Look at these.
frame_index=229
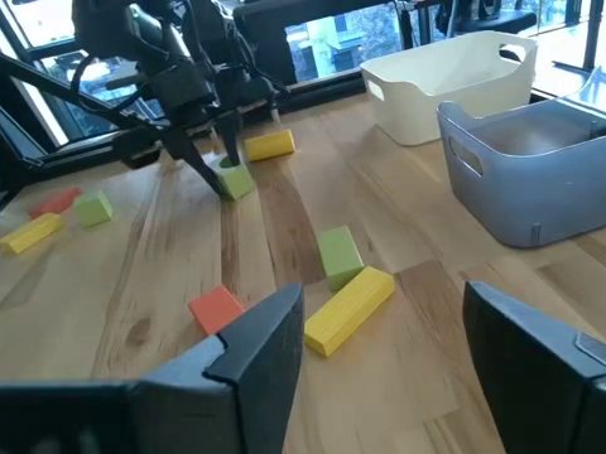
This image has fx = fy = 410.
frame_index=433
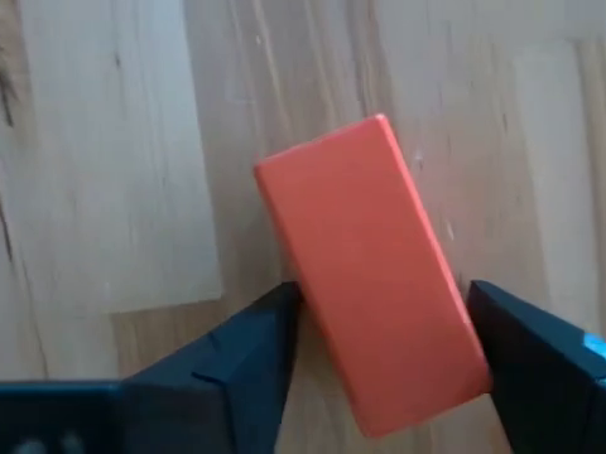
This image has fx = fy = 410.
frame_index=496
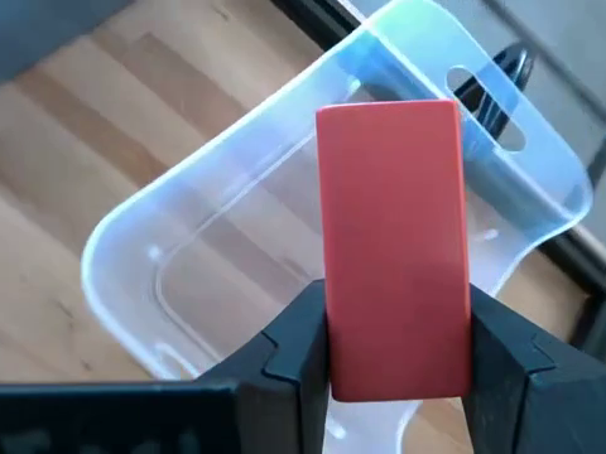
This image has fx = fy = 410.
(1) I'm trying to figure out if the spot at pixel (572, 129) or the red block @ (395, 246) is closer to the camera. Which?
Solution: the red block @ (395, 246)
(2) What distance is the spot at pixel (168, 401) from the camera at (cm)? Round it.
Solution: 4 centimeters
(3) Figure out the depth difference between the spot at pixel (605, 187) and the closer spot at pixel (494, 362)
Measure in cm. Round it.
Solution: 141 centimeters
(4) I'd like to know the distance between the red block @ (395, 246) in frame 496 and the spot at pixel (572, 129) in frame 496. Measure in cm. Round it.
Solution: 181 centimeters
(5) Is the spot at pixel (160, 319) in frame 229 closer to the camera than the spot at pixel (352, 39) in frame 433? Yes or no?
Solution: no
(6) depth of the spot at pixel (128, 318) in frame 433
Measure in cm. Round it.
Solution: 12 centimeters
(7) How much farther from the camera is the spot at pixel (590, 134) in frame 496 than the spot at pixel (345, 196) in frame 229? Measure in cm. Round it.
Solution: 109 centimeters
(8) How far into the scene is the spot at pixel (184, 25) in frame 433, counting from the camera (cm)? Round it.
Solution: 12 centimeters
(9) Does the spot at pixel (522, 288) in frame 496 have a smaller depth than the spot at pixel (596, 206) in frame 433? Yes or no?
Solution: no
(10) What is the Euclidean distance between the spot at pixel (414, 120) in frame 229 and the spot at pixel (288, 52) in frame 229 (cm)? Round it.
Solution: 74 centimeters
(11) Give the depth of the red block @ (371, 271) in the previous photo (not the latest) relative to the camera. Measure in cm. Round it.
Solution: 8 centimeters
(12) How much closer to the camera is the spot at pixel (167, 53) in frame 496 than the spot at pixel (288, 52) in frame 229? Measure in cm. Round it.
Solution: 85 centimeters
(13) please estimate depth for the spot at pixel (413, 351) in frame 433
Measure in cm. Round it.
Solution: 8 centimeters
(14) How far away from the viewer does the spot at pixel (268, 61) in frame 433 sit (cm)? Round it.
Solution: 12 centimeters
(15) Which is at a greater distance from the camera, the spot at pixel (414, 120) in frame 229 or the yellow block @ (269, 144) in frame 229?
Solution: the yellow block @ (269, 144) in frame 229
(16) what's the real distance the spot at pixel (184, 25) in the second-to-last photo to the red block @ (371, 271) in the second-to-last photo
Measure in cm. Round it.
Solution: 9 centimeters
